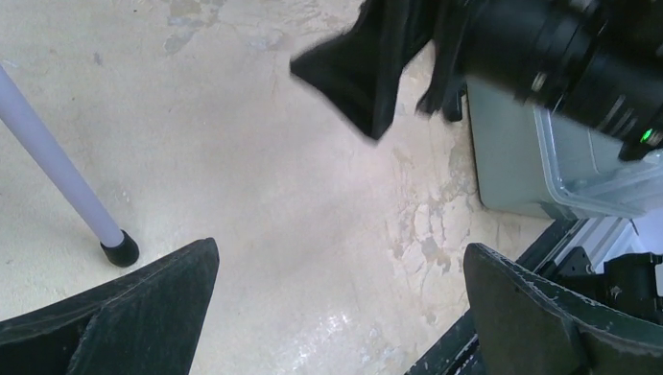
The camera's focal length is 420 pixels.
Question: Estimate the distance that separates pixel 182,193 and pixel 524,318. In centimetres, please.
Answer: about 29.9 cm

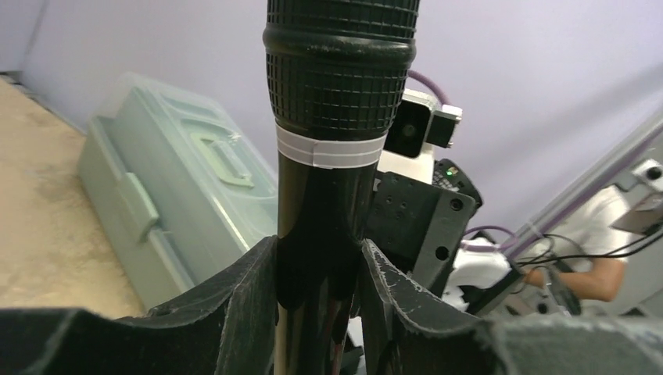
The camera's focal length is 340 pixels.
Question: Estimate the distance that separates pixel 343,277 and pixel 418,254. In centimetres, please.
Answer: about 10.0 cm

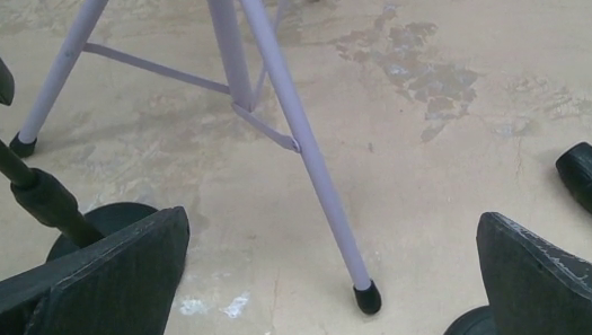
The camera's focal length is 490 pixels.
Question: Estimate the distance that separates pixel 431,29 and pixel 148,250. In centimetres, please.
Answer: about 51.2 cm

